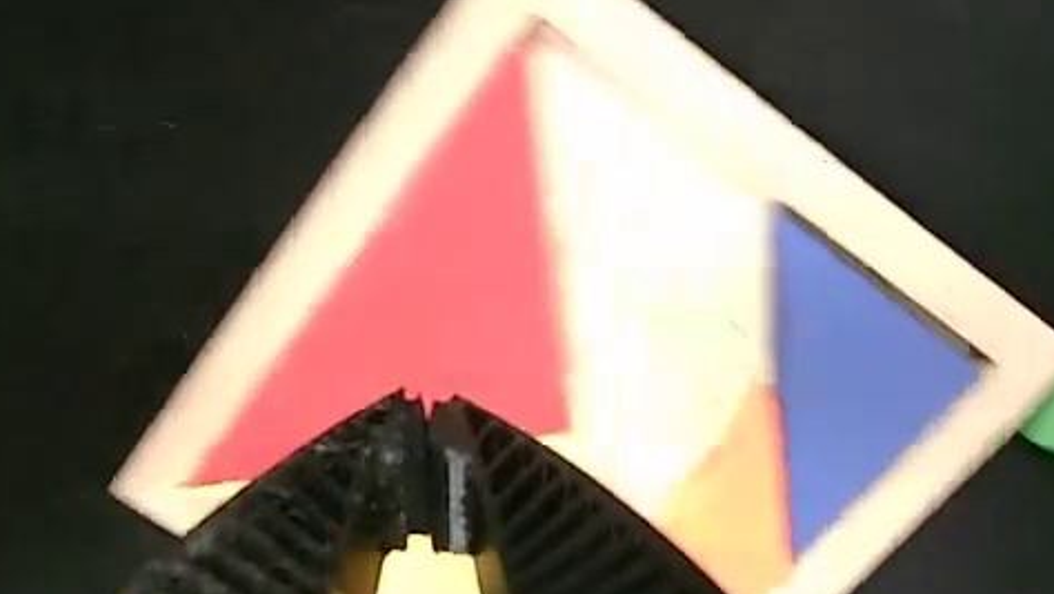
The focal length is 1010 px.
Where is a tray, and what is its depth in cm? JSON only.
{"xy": [345, 245], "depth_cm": 17.3}
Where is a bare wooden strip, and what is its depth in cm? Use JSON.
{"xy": [863, 212], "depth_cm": 16.9}
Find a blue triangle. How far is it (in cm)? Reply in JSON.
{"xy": [852, 372], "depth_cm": 18.1}
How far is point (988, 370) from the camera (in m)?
0.18
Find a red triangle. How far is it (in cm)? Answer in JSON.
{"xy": [430, 305], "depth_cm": 17.5}
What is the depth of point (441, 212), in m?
0.17
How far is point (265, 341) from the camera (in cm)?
17.8
